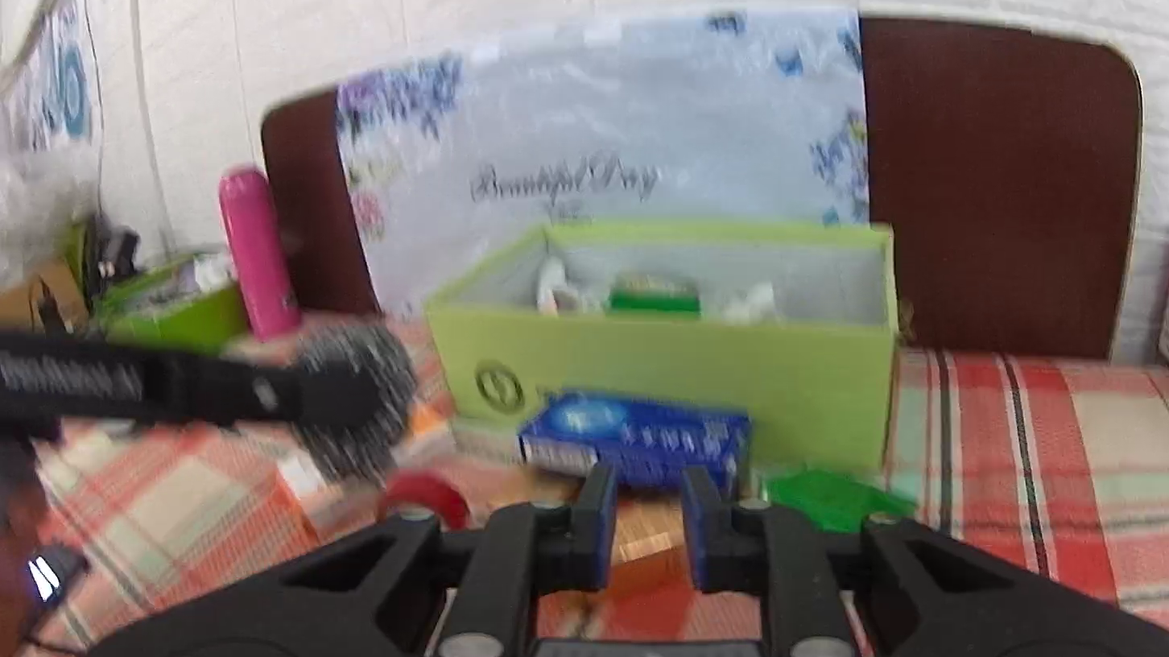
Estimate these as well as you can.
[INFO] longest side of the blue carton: 11.3cm
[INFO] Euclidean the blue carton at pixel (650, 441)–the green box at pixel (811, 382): 8.3cm
